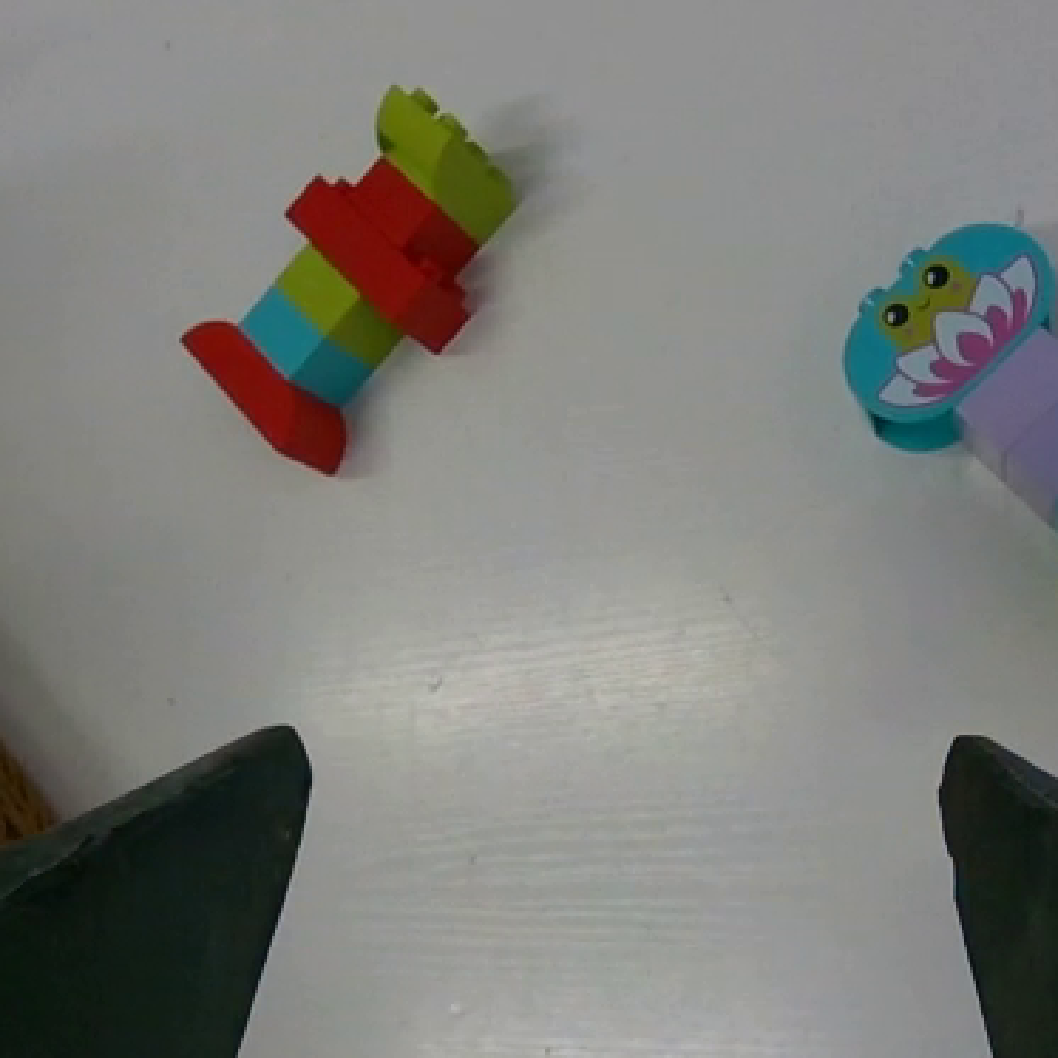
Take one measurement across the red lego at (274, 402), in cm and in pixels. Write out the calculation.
True span ~ 6.6 cm
Endpoints: (189, 332), (340, 457)
Span in pixels = sqrt((340 - 189)**2 + (457 - 332)**2) = 196 px
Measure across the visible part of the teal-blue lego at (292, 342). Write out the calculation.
True span ~ 4.3 cm
Endpoints: (252, 307), (353, 394)
Span in pixels = sqrt((353 - 252)**2 + (394 - 307)**2) = 133 px
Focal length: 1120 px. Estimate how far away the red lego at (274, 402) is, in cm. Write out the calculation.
Distance from the camera = focal length * true span / span in pixels = 1120 * 6.6 / 196 = 37.7 cm
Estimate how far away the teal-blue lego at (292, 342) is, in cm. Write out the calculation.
Distance from the camera = focal length * true span / span in pixels = 1120 * 4.3 / 133 = 36.2 cm
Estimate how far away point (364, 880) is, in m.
0.371
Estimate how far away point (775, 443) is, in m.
0.347
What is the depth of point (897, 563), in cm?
33.1
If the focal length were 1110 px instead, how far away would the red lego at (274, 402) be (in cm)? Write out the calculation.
Distance from the camera = focal length * true span / span in pixels = 1110 * 6.6 / 196 = 37.4 cm
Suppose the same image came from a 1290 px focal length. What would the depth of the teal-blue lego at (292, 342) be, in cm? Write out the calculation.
Distance from the camera = focal length * true span / span in pixels = 1290 * 4.3 / 133 = 41.7 cm
